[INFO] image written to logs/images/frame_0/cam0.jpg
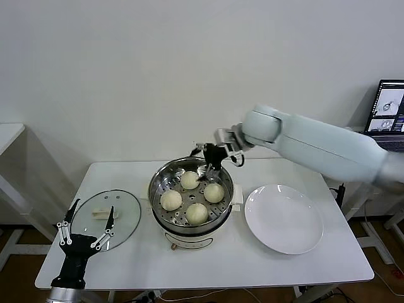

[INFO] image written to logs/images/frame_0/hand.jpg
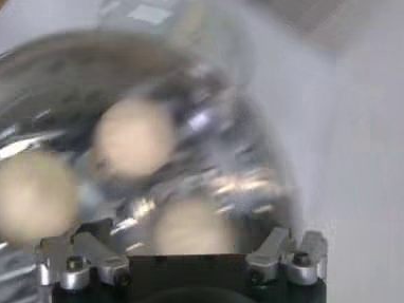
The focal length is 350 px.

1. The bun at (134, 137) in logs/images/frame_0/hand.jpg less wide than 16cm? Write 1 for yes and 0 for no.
1
